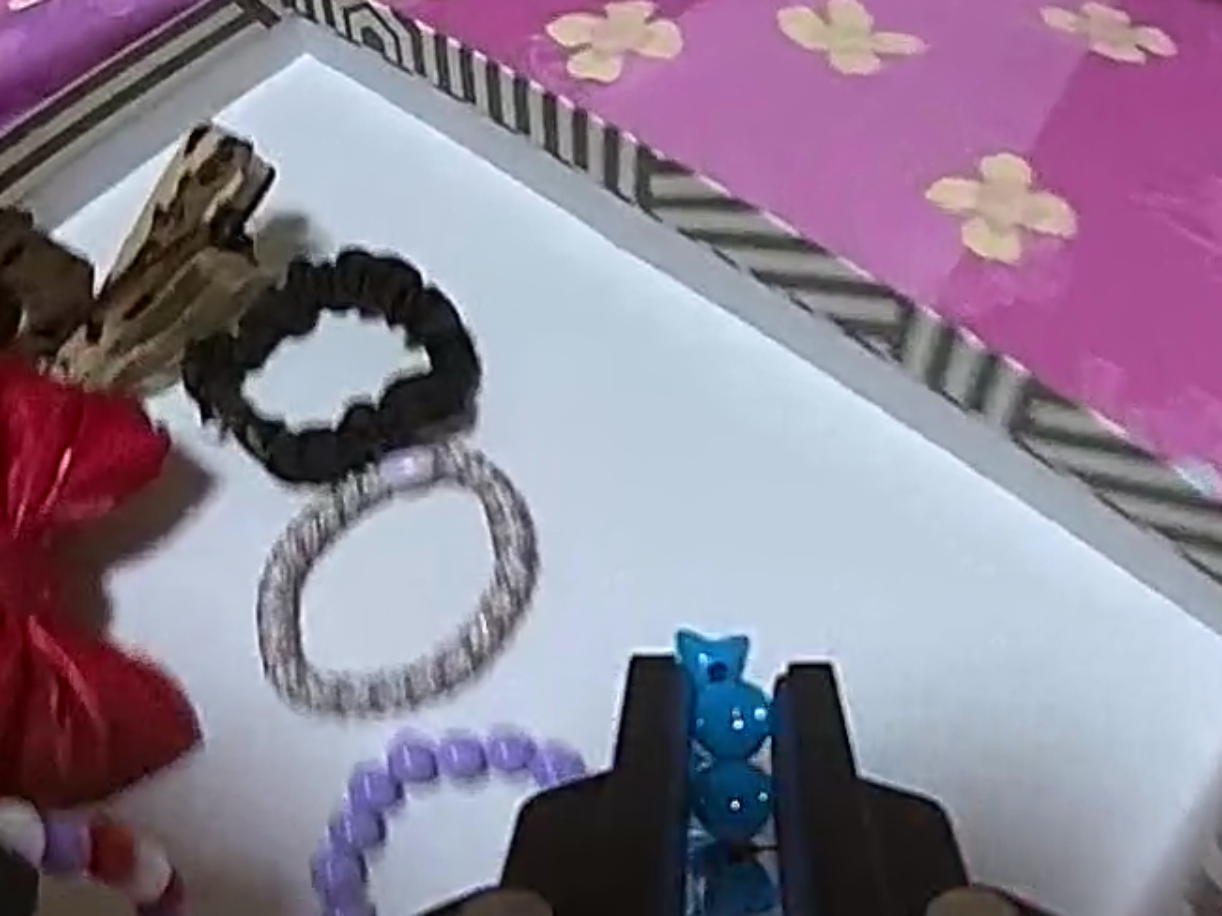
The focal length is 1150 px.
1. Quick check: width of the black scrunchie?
0.059 meters
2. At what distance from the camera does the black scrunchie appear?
0.245 meters
